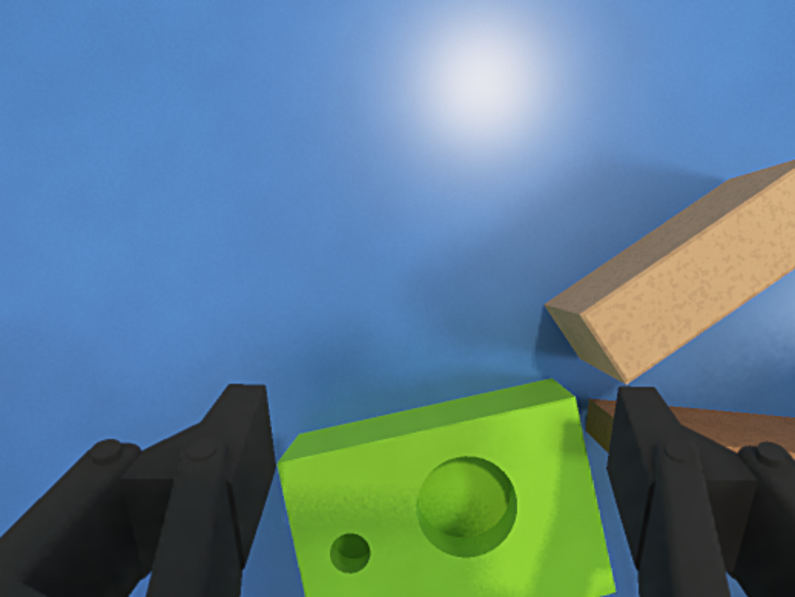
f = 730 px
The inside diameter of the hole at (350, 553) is 0.010 m.
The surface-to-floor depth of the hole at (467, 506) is 0.014 m.
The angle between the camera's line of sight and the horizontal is 87°.
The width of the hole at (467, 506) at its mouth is 0.025 m.
